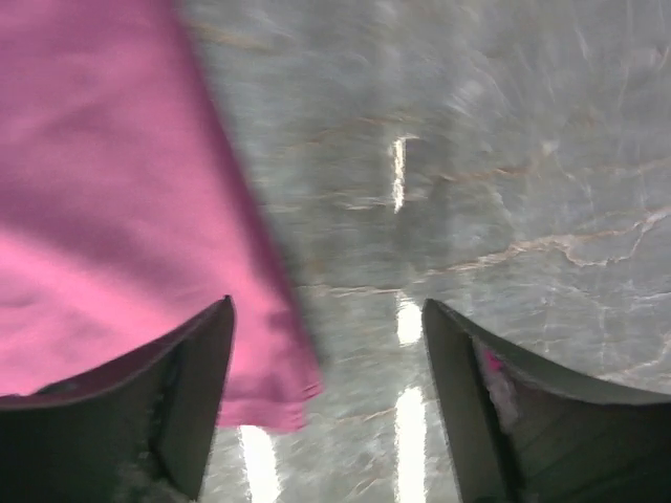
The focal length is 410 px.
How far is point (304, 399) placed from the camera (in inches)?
8.13

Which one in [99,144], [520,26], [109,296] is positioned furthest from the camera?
[109,296]

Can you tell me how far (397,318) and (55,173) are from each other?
0.162 m

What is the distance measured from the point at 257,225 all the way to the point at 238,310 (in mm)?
43

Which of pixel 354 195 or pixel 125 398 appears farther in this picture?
pixel 354 195

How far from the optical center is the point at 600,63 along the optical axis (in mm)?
150

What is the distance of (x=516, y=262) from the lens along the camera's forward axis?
177 millimetres

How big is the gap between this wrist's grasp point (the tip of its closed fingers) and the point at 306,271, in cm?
3.8

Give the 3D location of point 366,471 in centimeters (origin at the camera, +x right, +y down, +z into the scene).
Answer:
(1.8, 11.8, 22.0)

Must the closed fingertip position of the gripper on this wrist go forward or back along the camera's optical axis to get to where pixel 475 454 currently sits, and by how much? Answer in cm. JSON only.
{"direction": "back", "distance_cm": 5.0}

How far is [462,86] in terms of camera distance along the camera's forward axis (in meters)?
0.155

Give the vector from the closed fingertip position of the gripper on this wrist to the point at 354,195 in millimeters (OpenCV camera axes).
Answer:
(11, -44, 22)

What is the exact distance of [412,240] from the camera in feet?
0.578

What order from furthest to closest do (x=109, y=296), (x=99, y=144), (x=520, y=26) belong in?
(x=109, y=296)
(x=99, y=144)
(x=520, y=26)

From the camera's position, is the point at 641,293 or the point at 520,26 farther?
the point at 641,293

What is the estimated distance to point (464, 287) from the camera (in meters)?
0.182

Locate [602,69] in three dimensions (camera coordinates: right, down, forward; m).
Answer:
(0.100, -0.068, 0.151)

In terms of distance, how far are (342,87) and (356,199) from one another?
4.4cm

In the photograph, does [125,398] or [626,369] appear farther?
[626,369]

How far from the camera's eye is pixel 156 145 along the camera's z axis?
16.7 cm

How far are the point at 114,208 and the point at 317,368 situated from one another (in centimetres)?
11.8

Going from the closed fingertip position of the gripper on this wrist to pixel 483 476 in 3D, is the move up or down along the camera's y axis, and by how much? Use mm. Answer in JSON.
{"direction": "down", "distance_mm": 31}

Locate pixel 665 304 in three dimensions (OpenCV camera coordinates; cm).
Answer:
(14.8, 2.3, 18.1)

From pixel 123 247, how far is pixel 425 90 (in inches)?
5.71

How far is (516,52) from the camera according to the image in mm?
150

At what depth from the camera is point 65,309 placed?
0.194 meters
